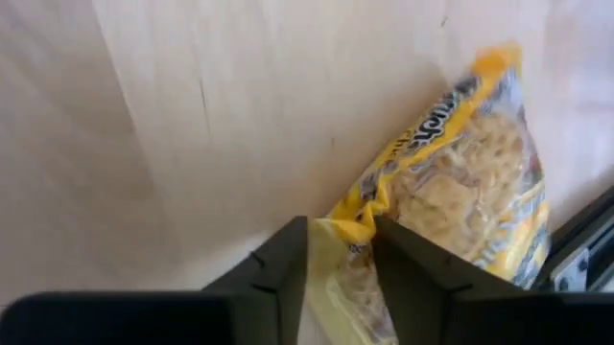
(1) Which lies at the greater depth: pixel [177, 189] or pixel [72, 38]?
Solution: Pixel [177, 189].
(2) Let me know the depth of pixel [362, 106]. (Unit: mm)
Solution: Approximately 131mm.
(3) What is the distance between the camera and pixel [70, 286]? (Unit: mm)
Solution: Approximately 87mm.
(4) Compute the depth of pixel [17, 182] in camera coordinates. (Unit: mm)
Solution: Approximately 77mm.
(5) Pixel [416, 109] is how far from the camera? (Unit: mm)
Solution: Approximately 148mm.
